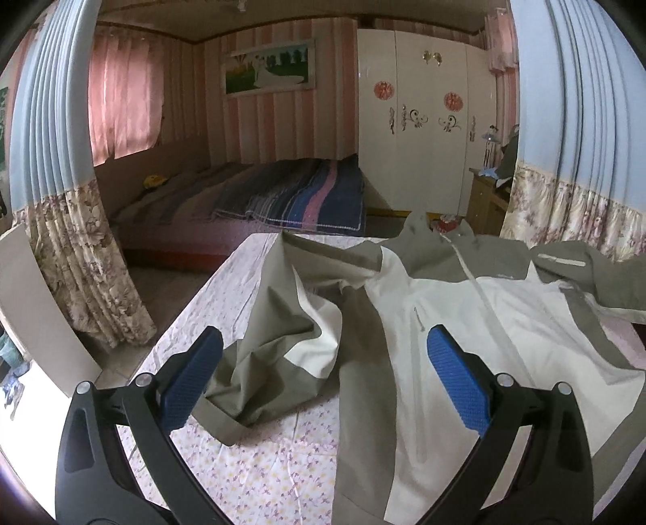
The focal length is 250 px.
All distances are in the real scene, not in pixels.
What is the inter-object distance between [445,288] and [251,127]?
3384 millimetres

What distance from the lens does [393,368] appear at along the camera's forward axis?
0.29 meters

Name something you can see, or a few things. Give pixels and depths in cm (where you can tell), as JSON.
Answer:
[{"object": "white wardrobe", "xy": [416, 120], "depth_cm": 219.7}, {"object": "white board", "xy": [32, 303]}, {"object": "striped blanket", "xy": [290, 194], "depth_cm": 163.3}, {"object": "floral sheet", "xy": [258, 464], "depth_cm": 18.1}, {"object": "wooden side table", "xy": [484, 194], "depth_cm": 168.9}]

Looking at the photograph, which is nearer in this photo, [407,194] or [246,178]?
[246,178]

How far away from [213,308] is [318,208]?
1099 millimetres

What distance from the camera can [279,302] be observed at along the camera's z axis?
26.9 centimetres

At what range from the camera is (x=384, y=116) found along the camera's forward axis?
2.23 metres

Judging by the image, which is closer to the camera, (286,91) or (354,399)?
(354,399)

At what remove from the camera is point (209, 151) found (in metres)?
3.19

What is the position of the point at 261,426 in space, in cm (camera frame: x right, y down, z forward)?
(-6.7, 18.3, 22.1)

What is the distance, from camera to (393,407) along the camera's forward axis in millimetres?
238

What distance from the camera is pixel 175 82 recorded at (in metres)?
2.21

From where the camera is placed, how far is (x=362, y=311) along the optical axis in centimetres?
33.8

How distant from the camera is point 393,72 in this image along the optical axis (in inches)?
77.74

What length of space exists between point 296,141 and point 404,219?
1.72 metres

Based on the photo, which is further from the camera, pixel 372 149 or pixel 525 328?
pixel 372 149

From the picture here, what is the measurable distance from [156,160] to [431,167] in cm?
310.5

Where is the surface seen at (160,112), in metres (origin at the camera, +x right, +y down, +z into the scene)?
(-1.935, -1.742, 2.111)
